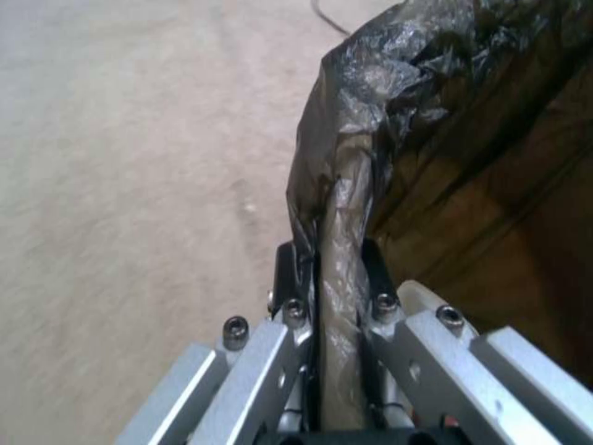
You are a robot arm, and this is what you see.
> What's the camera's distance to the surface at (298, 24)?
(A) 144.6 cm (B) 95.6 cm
(B) 95.6 cm
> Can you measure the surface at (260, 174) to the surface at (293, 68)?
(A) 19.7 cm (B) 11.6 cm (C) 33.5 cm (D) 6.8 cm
(C) 33.5 cm
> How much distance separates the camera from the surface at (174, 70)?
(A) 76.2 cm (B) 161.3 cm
(A) 76.2 cm
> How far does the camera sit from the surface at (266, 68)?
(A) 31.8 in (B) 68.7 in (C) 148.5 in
(A) 31.8 in
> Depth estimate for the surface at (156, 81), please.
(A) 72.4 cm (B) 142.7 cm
(A) 72.4 cm
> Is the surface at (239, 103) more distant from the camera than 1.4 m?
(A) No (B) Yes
(A) No
